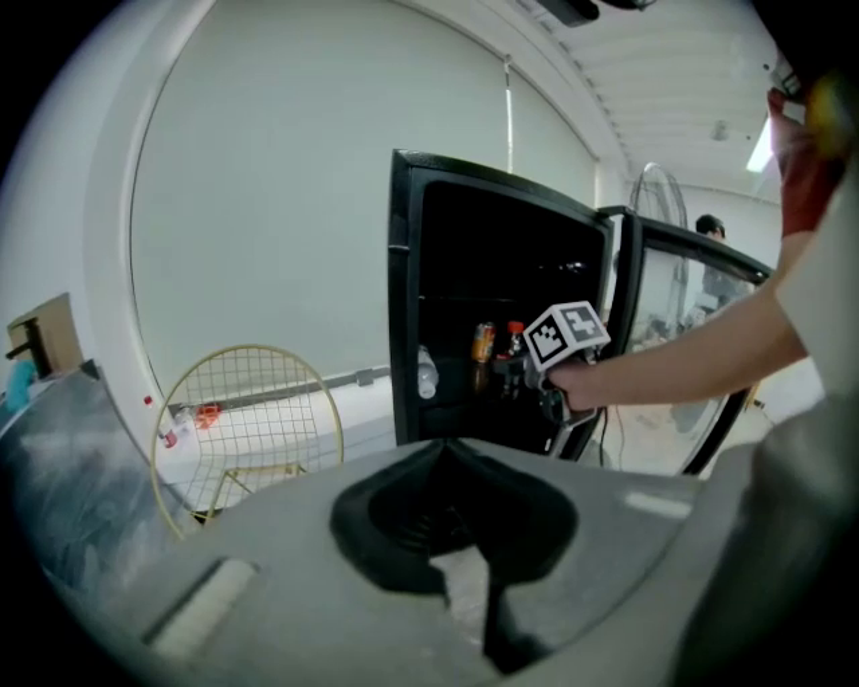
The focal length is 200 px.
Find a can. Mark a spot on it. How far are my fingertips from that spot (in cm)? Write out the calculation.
Where the fingertips would meet: pixel (454, 430), depth ≈ 11.0 cm
Can: pixel (485, 334), depth ≈ 55.8 cm
Forward = object depth − fingertip depth = 55.8 − 11.0 = 44.8 cm
Right of the fingertips ≈ 11.7 cm
Down from the fingertips ≈ -6.3 cm
Straight-line distance = √(forward² + right² + down²) = √(44.8² + 11.7² + (-6.3)²) = 46.7 cm
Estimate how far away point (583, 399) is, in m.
0.231
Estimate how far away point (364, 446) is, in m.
0.765
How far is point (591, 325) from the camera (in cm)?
22.2
